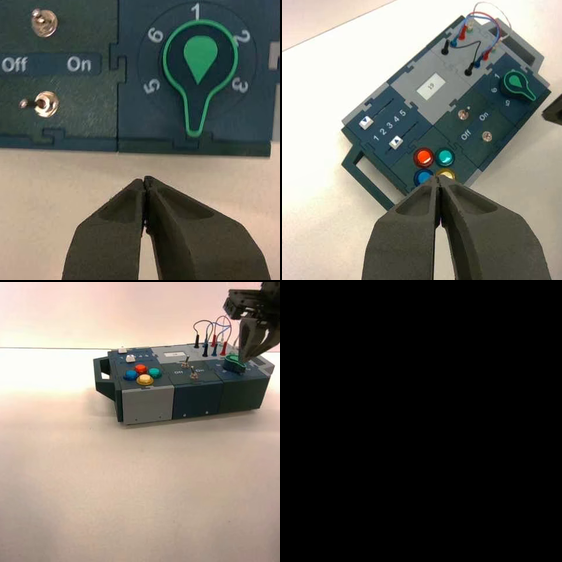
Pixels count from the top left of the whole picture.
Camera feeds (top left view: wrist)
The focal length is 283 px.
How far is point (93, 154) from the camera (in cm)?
28.5
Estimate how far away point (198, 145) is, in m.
0.183
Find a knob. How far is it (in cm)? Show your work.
Pixel: (199, 68)
Opposite edges: (161, 55), (221, 89)
Span in the image = sqrt((221 - 161)**2 + (89 - 55)**2) = 69 px
True span ~ 3.8 cm
Distance = focal length * true span / span in the image = 283 * 3.8 / 69 = 15.6 cm
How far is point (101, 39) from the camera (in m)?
0.182
